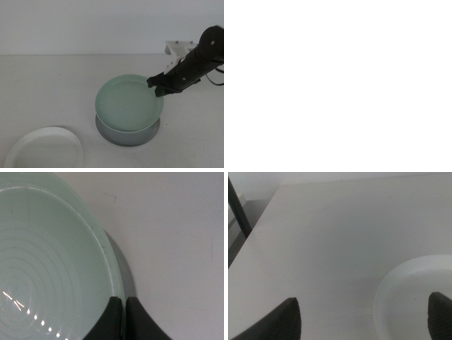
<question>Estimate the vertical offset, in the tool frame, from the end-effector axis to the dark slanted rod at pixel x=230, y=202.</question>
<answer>Up: 27 mm</answer>
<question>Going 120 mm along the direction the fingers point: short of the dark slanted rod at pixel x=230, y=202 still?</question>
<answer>Yep</answer>
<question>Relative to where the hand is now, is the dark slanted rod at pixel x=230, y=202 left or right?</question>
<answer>Left</answer>
